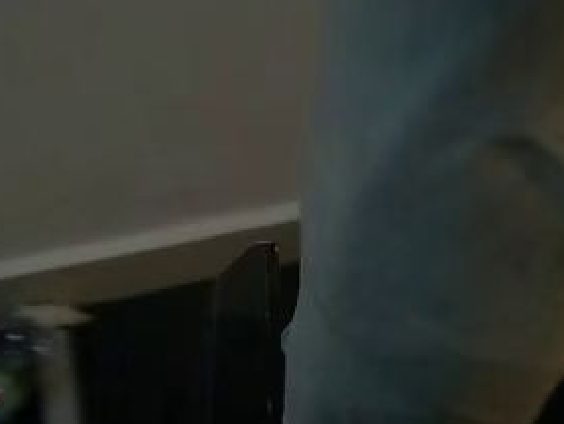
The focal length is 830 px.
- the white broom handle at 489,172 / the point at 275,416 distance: 0.03 m
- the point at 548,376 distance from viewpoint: 0.06 m
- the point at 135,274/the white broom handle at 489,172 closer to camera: the white broom handle at 489,172
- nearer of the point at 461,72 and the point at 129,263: the point at 461,72
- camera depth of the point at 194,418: 0.07 m
